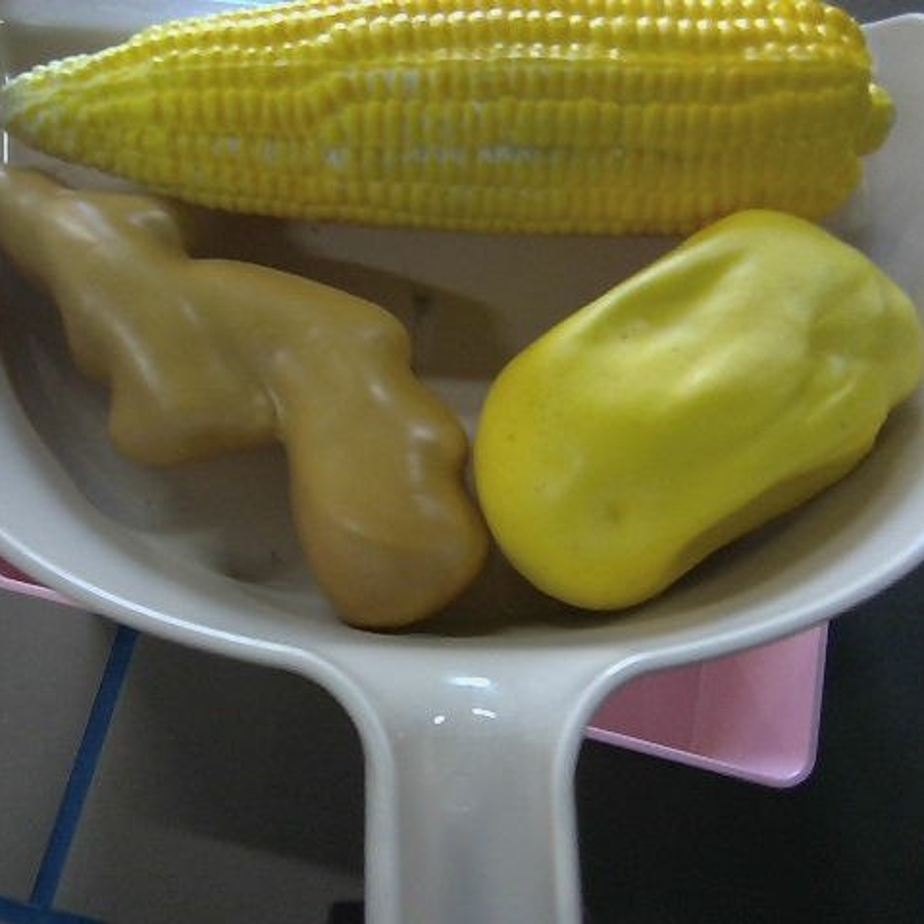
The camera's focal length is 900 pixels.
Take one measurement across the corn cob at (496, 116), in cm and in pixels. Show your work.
Physical size: about 18.8 cm
Edges: (0, 116), (890, 116)
Size in the image = 890 - 0 = 890 px
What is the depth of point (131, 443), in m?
0.17
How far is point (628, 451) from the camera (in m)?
0.15
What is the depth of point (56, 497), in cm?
17.1
